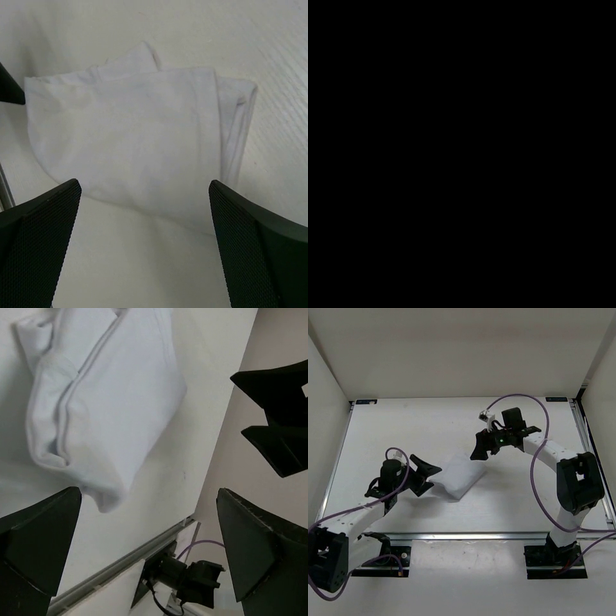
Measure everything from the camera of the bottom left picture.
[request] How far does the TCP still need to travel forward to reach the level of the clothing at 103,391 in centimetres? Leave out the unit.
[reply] 9.5
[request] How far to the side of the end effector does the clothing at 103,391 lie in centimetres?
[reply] 3.9 left
